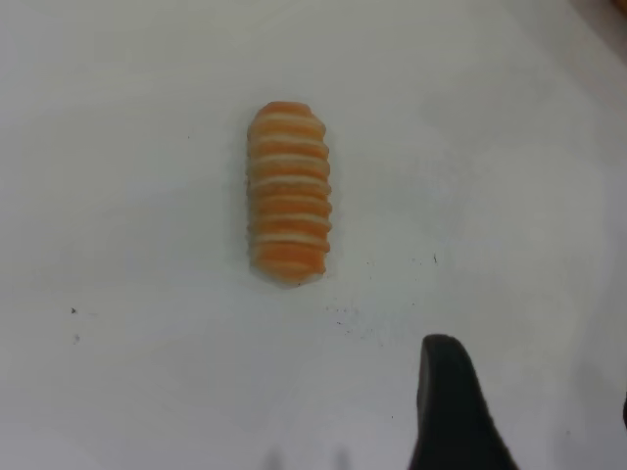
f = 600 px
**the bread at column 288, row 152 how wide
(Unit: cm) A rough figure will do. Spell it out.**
six centimetres

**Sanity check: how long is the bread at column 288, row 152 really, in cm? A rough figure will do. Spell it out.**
thirteen centimetres

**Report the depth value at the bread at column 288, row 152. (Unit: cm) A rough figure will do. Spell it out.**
forty-two centimetres

